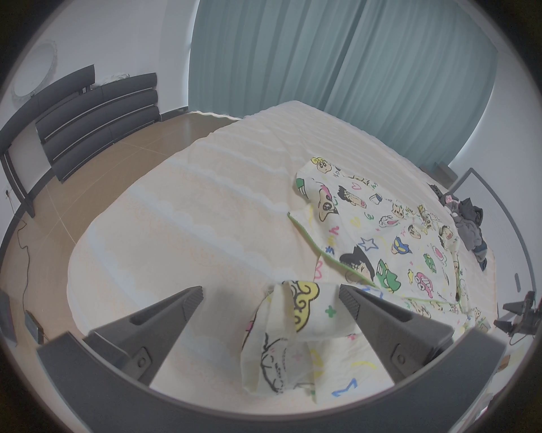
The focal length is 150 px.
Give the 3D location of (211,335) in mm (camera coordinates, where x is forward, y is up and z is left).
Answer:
(83, -86, 43)

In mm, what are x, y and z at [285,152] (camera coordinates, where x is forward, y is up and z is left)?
(293, 135, -31)

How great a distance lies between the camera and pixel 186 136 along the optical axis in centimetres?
113.3

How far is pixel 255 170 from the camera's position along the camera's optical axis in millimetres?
226

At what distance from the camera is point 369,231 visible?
187mm

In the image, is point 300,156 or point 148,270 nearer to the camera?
point 148,270

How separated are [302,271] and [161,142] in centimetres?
148.9

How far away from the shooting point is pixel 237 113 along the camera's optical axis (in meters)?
1.50

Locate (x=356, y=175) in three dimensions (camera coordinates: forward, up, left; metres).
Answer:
(0.311, 0.099, -0.206)

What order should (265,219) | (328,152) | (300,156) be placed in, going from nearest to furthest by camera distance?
(265,219) → (300,156) → (328,152)

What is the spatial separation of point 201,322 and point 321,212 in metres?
0.16

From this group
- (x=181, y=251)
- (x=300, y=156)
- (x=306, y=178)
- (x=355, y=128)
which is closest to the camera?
(x=181, y=251)

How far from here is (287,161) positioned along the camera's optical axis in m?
0.27

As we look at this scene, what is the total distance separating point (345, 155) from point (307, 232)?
36.2 cm

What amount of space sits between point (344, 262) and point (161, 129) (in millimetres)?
1848

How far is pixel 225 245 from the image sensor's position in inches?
5.21

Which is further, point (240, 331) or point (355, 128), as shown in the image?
point (355, 128)

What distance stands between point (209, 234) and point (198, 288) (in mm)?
61

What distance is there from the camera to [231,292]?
107mm

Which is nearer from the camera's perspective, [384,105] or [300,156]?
[300,156]

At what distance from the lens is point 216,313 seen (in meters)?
0.09

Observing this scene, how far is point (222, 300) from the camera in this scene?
0.10 meters

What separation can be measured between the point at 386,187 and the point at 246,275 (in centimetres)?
41.1
